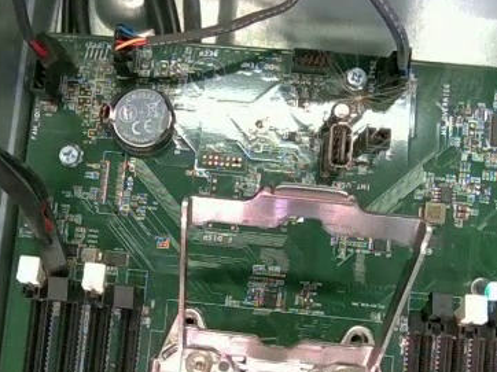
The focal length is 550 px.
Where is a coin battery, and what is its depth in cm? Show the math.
Pixel: (142, 118)
Edges: (120, 97), (166, 143)
Apparent size = √((166 - 120)² + (143 - 97)²) = 65 px
Actual size ≈ 2.2 cm
Depth = focal length · actual size / apparent size = 550 · 2.2 / 65 = 18.6 cm
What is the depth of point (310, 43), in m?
0.201
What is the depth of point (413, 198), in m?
0.181
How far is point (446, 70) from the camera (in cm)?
18.4
